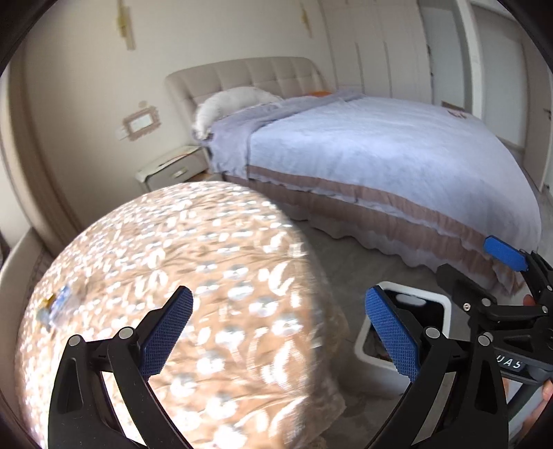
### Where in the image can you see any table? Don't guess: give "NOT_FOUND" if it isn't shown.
x=207, y=262

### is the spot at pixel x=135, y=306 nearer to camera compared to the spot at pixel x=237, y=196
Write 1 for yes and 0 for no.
1

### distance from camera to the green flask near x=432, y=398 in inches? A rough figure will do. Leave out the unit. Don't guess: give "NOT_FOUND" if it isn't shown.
NOT_FOUND

